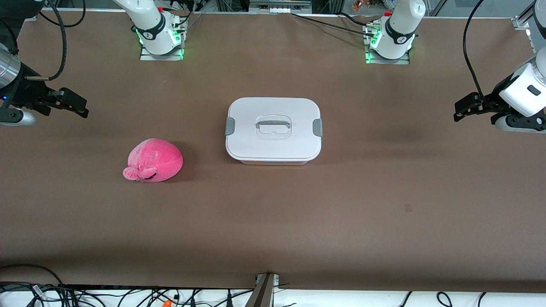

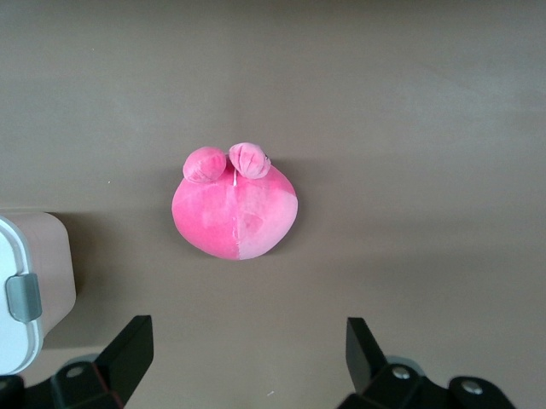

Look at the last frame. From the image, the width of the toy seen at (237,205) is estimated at 17.8 centimetres.
